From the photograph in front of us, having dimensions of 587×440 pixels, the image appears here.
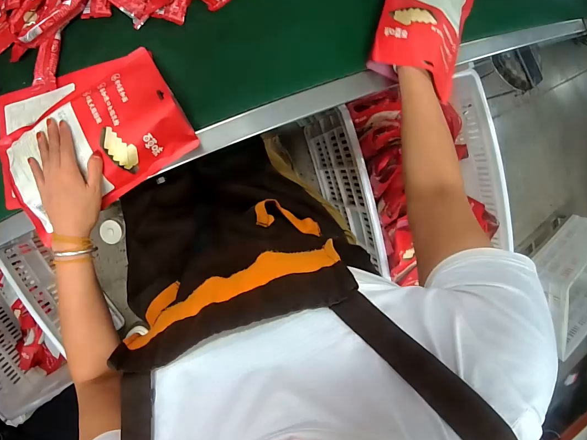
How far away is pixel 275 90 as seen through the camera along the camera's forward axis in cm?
48.6

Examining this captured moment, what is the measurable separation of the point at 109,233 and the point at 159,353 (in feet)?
2.360

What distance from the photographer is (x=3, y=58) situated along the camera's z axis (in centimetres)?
38.4

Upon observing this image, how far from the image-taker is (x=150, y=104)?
0.390m

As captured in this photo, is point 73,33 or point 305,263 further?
point 73,33

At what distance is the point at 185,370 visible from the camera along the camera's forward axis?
9.34 inches

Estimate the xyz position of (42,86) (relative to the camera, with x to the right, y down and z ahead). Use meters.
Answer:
(-0.384, -0.209, 0.391)

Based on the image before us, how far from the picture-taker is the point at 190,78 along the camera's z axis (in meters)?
0.454

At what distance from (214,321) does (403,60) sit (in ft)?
1.469

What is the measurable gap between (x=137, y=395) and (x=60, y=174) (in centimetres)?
30.5

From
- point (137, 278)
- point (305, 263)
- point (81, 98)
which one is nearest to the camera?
point (305, 263)

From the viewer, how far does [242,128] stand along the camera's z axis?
0.491m

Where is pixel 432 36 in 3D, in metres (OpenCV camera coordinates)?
(0.230, -0.275, 0.442)

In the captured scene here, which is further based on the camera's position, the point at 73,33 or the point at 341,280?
the point at 73,33

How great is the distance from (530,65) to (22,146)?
124.0cm

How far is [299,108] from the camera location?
508 mm

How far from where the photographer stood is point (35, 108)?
1.356 ft

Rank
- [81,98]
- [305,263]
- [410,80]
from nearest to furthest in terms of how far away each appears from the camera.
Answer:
[305,263] → [81,98] → [410,80]

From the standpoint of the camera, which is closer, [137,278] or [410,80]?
[410,80]

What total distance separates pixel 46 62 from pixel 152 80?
0.670ft

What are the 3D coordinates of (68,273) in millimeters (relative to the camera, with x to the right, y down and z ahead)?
(-278, 73, 354)

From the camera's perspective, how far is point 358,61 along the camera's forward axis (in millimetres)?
499

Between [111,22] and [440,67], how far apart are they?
1.746 feet
